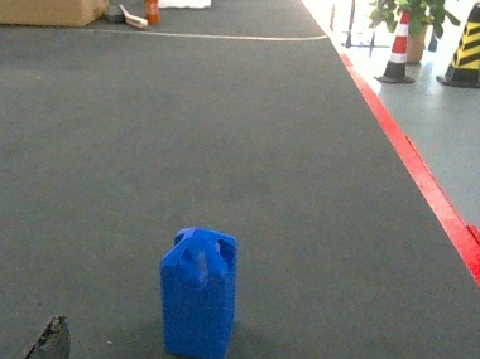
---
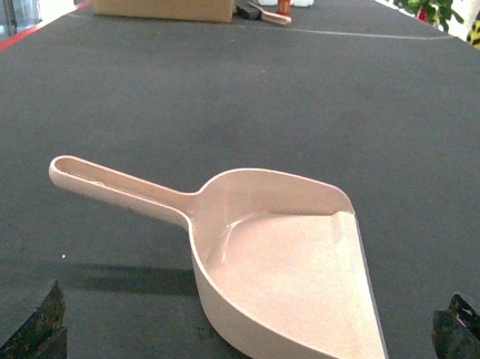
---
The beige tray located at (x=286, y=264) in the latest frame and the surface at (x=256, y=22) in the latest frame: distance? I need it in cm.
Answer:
Around 123.0cm.
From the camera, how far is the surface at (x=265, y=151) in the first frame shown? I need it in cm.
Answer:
Its depth is about 72.4cm.
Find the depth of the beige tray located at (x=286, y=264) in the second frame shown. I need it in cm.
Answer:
41.4cm, roughly.
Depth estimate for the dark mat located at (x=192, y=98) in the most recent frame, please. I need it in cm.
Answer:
About 80.7cm.
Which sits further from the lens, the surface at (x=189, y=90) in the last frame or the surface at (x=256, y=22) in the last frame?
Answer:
That would be the surface at (x=256, y=22) in the last frame.
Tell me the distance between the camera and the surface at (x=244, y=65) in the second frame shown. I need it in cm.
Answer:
I'd say 101.3cm.
